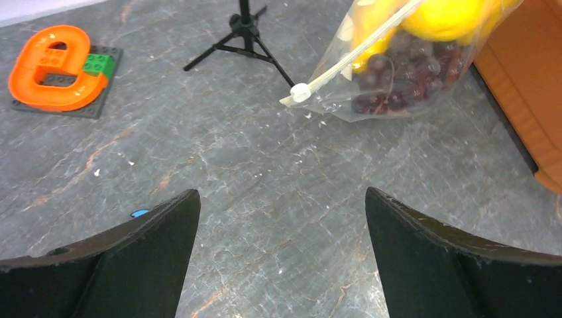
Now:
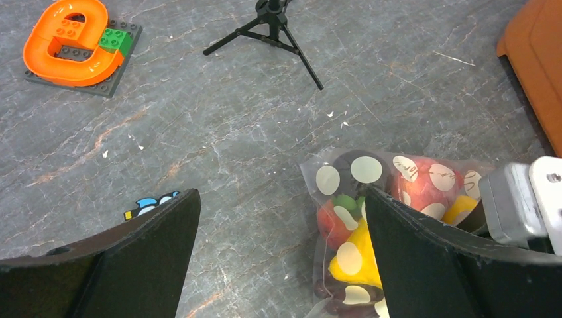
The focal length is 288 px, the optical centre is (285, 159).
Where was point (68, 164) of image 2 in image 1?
[61, 186]
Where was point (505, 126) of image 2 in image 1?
[471, 112]
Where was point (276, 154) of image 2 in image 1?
[261, 157]
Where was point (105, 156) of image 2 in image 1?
[96, 174]
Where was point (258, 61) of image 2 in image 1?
[236, 72]
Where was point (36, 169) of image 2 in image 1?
[30, 194]
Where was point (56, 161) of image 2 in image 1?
[49, 184]
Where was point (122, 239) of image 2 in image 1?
on the gripper
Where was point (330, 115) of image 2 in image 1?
[308, 117]
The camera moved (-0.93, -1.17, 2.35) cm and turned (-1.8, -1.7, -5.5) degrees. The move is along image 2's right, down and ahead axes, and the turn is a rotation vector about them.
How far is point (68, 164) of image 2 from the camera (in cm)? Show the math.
In image 1: (61, 186)
Lens distortion: small
With the camera's turn undone = (61, 186) rotated by (1.8, 1.7, 5.5) degrees = (74, 156)
Parallax in y = 156 - 164 = -8 px, too small to triangulate
Estimated depth: about 37.7 cm
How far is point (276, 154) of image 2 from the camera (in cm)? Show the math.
In image 1: (261, 157)
Lens distortion: small
With the camera's turn undone = (261, 157) rotated by (1.8, 1.7, 5.5) degrees = (270, 146)
Parallax in y = 146 - 154 = -8 px, too small to triangulate
Estimated depth: about 39.3 cm
